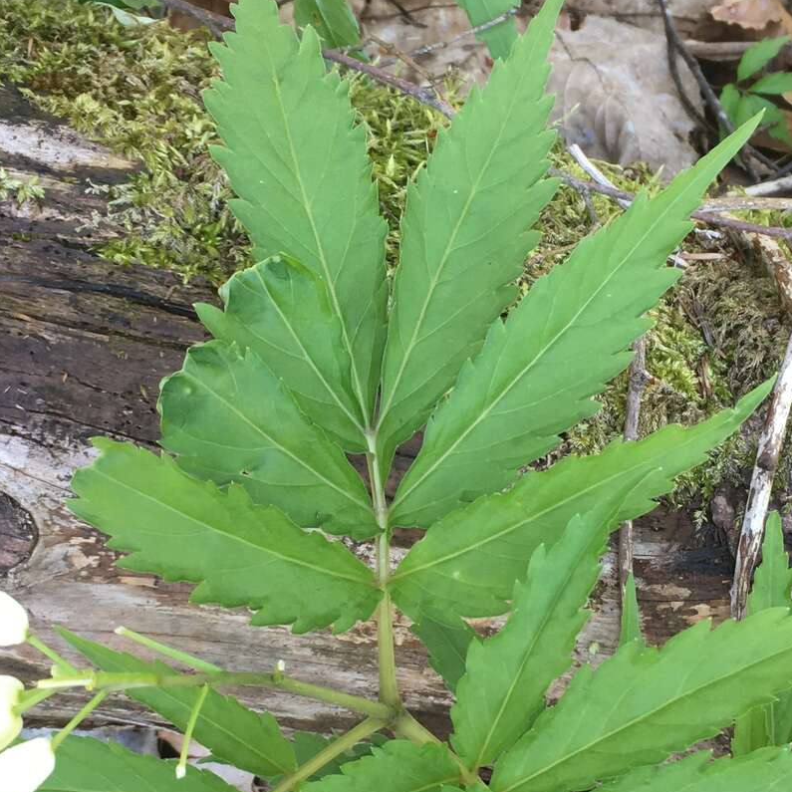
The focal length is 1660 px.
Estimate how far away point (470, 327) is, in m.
0.295
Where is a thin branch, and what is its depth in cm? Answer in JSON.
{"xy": [775, 416], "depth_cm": 38.2}
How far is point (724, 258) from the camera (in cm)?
41.8
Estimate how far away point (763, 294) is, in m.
0.410
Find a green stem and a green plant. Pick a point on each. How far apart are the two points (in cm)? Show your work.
Green stem: pixel (261, 677), depth ~ 28.2 cm
Green plant: pixel (505, 782), depth ~ 27.2 cm
Offset across the image ~ 4.4 cm
Depth offset = 28.2 - 27.2 = 1.0 cm
Straight-line distance = sqrt(offset across the image**2 + depth offset**2) = sqrt(4.4**2 + 1.0**2) = 4.5 cm
